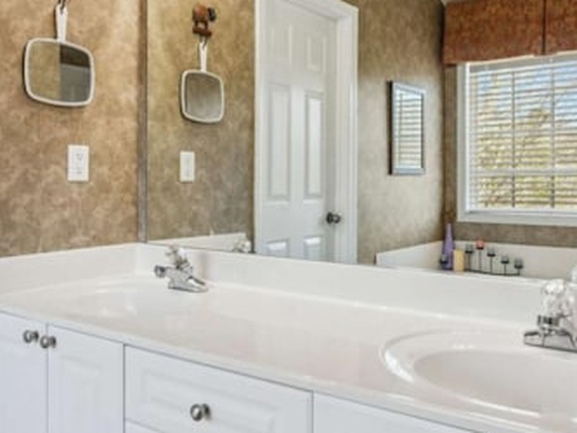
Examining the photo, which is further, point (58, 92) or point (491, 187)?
point (58, 92)

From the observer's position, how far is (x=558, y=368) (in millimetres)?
1115

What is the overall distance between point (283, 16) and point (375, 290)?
82 cm

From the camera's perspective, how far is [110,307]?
66.9 inches

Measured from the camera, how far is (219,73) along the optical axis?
190 cm

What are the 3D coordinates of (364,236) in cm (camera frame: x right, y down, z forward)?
(20, 5, 159)

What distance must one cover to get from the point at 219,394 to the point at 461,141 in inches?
30.3

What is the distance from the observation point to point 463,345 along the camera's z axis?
3.90ft

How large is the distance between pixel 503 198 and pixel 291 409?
0.67m

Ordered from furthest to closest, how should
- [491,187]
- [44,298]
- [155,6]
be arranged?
[155,6], [44,298], [491,187]

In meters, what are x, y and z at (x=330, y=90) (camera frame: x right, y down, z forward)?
(0.12, -0.35, 1.66)

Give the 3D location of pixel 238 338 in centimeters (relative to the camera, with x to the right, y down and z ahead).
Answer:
(-10, 25, 129)

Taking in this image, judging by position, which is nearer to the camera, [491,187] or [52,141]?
[491,187]

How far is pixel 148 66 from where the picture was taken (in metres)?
2.04

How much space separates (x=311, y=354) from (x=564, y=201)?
631 mm

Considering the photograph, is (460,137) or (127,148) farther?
(127,148)

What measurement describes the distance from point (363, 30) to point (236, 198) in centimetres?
64

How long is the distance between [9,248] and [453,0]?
1.38 metres

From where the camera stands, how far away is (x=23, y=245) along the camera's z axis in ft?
5.98

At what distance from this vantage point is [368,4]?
5.12ft

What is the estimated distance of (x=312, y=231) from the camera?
1.69 metres

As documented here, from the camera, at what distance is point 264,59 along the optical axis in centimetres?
178

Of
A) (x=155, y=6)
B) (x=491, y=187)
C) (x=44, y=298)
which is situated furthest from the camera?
(x=155, y=6)
